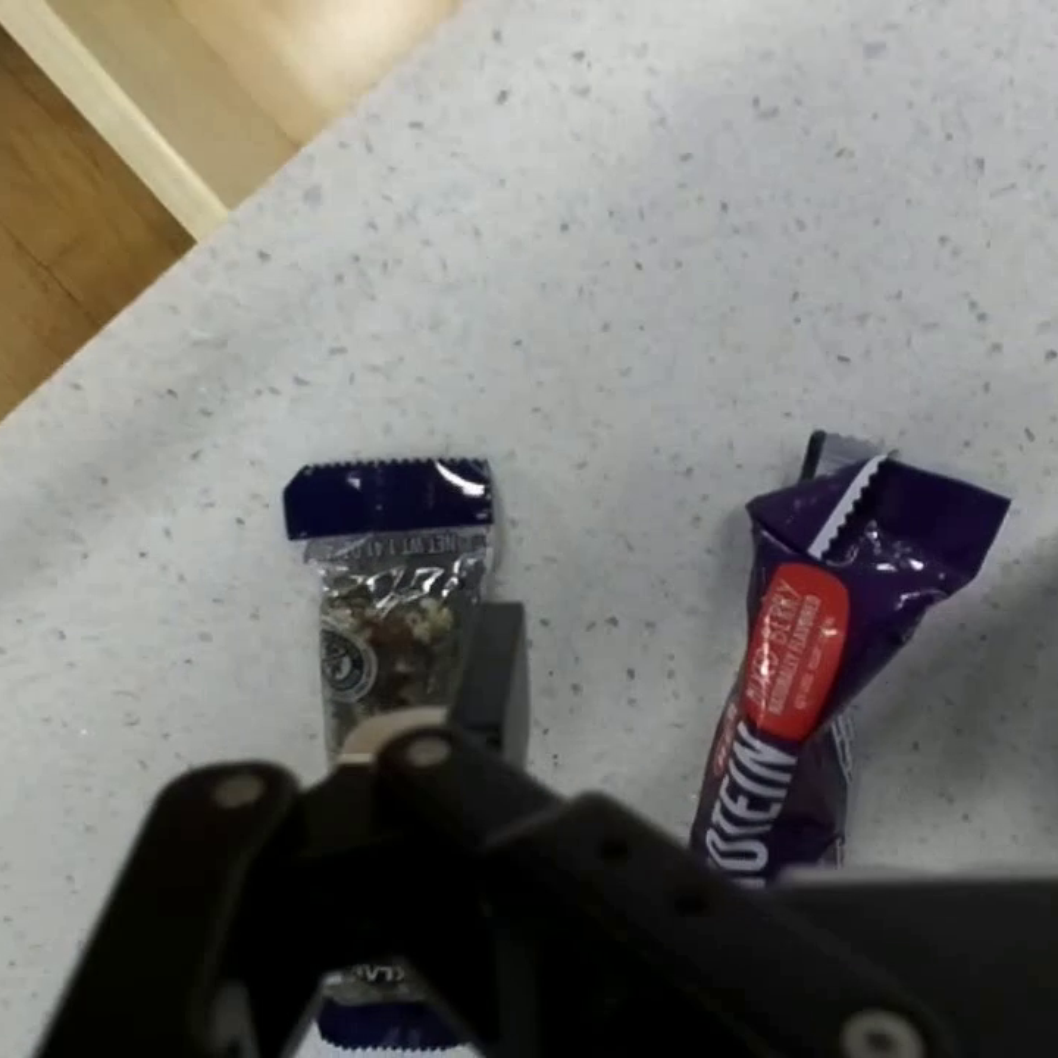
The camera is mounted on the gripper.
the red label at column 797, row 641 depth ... 9 inches.
